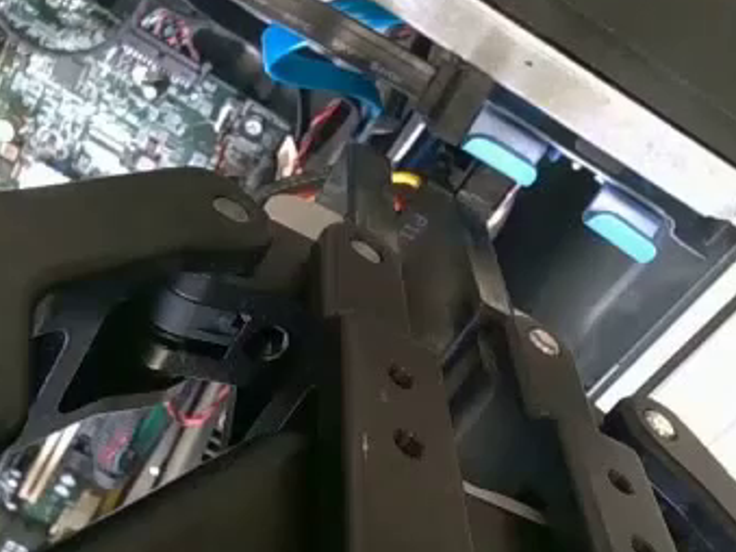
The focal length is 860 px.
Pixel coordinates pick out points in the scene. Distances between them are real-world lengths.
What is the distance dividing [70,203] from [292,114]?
0.239m

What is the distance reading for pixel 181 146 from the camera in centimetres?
34.1

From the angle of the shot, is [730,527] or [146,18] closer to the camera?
[730,527]

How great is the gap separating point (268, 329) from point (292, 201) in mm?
24

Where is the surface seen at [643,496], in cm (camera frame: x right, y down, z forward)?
(3.0, 2.4, 9.4)

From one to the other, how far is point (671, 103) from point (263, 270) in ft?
0.286

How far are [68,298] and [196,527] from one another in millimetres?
29

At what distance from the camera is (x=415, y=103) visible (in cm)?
16.0

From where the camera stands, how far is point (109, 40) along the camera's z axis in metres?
0.321

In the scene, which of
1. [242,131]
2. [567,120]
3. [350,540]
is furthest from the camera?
[242,131]

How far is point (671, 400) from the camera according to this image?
1.316 ft

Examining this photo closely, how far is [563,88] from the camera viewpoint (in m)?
0.158

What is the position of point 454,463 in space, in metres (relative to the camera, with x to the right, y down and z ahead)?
(0.008, 0.018, 0.083)

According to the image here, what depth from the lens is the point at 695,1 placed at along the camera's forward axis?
0.482 feet

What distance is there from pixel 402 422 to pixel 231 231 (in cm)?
3.7

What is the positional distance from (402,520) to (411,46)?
10.6 centimetres

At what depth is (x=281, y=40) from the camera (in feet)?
0.579

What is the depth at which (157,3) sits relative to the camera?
1.019 ft

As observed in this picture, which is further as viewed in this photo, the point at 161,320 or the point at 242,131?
the point at 242,131

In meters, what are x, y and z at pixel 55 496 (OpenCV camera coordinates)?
(-0.161, 0.113, 0.445)

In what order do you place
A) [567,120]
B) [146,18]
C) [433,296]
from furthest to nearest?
[146,18]
[567,120]
[433,296]

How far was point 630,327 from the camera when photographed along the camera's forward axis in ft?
0.675

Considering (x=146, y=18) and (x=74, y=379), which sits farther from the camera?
(x=146, y=18)
